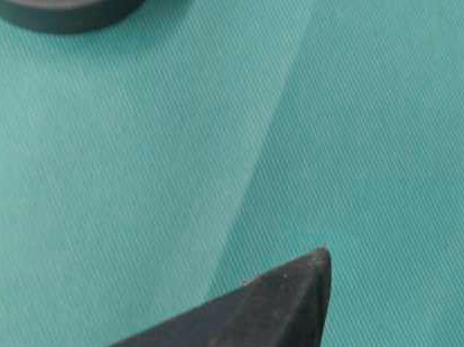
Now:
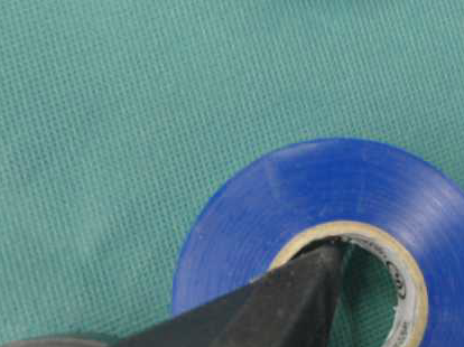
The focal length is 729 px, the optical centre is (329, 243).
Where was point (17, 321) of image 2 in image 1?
out of view
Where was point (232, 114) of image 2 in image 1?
out of view
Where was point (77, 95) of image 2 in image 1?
out of view
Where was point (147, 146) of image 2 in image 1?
out of view
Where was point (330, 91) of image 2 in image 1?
out of view
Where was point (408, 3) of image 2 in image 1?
out of view
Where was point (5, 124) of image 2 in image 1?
out of view
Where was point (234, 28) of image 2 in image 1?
out of view
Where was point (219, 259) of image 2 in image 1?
out of view
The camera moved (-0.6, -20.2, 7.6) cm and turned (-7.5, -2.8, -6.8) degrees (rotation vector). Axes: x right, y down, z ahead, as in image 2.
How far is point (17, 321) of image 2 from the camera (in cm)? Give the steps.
In image 1: out of view, so can't triangulate
Depth ≈ 16.4 cm
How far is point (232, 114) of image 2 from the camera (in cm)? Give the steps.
In image 1: out of view, so can't triangulate
Depth ≈ 17.4 cm
